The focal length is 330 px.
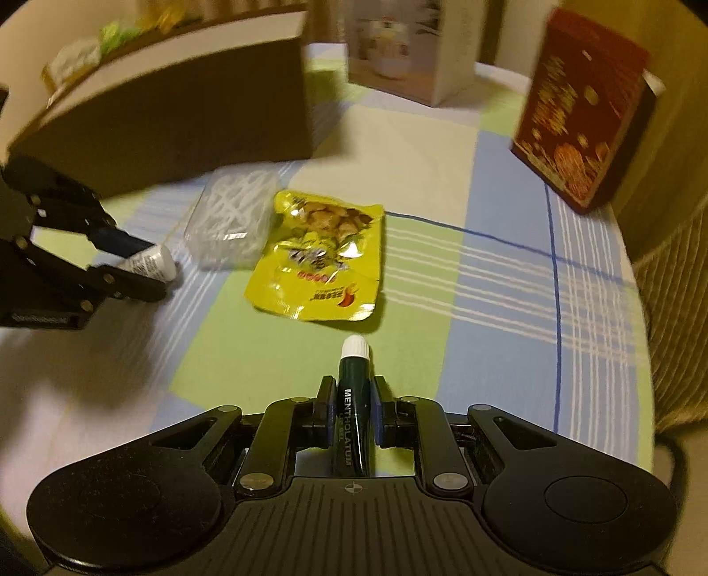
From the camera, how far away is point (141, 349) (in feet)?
0.605

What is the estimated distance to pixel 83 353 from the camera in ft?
0.592

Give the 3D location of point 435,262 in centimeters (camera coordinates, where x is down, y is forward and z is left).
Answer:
(-3.0, 21.7, -5.5)

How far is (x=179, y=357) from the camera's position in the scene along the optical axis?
182 millimetres

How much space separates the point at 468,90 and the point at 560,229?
0.274 metres

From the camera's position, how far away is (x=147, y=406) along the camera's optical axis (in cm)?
16.4

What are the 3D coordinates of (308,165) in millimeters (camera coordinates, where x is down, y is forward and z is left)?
(-125, 274, 41)

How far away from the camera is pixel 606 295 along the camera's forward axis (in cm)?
20.1

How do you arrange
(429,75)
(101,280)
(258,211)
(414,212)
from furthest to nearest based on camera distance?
(429,75)
(414,212)
(258,211)
(101,280)

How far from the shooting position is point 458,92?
0.363 meters

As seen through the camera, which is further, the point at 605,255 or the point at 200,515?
the point at 605,255

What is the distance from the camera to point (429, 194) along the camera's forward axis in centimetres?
25.2

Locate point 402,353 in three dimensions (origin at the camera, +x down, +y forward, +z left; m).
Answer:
(0.027, 0.184, -0.027)

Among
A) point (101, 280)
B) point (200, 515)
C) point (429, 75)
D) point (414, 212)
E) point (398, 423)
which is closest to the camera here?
point (200, 515)

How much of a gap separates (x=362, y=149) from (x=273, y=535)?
1.001ft

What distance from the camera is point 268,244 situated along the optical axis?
211mm

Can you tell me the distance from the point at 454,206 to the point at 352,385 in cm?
17.4

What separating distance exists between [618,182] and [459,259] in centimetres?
19.9

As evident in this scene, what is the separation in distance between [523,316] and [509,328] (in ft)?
0.051

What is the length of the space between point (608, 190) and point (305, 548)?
1.098 ft

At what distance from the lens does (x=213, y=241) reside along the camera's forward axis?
19.9 centimetres

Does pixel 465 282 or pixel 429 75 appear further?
pixel 429 75

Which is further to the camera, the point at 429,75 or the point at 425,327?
the point at 429,75
